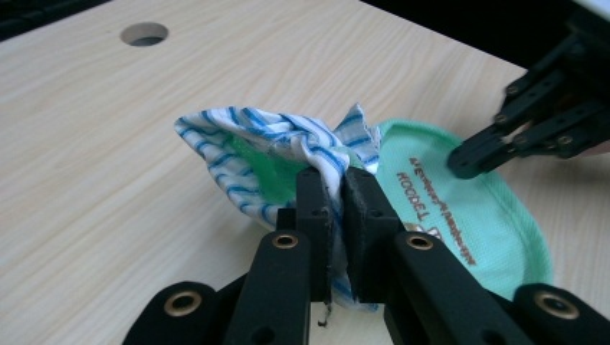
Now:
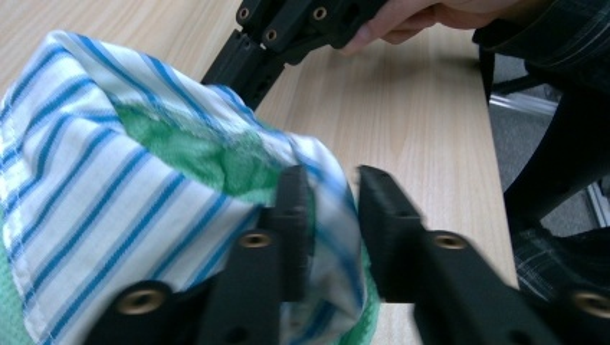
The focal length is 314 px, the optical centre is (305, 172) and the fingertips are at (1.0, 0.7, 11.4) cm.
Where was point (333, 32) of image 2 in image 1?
[568, 151]
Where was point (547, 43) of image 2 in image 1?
out of view
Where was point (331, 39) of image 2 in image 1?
[564, 154]
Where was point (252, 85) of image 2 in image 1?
[492, 163]
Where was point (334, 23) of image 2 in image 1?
[571, 147]
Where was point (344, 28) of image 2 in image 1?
[575, 149]
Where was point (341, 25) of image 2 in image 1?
[575, 148]
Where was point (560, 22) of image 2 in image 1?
out of view
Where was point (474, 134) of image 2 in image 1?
out of view
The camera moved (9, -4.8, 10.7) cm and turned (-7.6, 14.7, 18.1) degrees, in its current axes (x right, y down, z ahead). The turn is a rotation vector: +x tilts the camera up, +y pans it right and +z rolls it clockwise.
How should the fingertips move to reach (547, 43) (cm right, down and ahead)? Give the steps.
Match in image 1: out of view, so can't triangulate
Depth ≈ 18.6 cm
Right of the camera ≈ 14.5 cm
Down from the camera ≈ -7.8 cm
Offset = (right, down, depth) − fingertips = (14.5, -7.8, 18.6) − (1.0, 0.7, 11.4) = (13.5, -8.5, 7.2) cm
Between the fingers? no
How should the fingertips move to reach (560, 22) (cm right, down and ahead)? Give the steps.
Match in image 1: out of view, so can't triangulate
Depth ≈ 17.5 cm
Right of the camera ≈ 14.4 cm
Down from the camera ≈ -8.5 cm
Offset = (right, down, depth) − fingertips = (14.4, -8.5, 17.5) − (1.0, 0.7, 11.4) = (13.4, -9.2, 6.1) cm
Between the fingers? no
